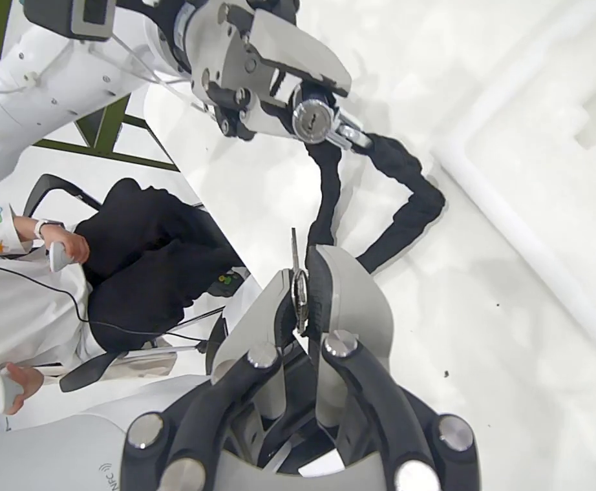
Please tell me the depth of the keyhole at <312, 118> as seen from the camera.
16.5 cm
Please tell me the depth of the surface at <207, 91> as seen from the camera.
21.0 cm
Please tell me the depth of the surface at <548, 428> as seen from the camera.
22.5 cm
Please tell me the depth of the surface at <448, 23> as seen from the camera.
26.4 cm
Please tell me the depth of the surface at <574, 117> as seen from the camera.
18.8 cm
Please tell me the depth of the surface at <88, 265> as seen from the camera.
82.0 cm
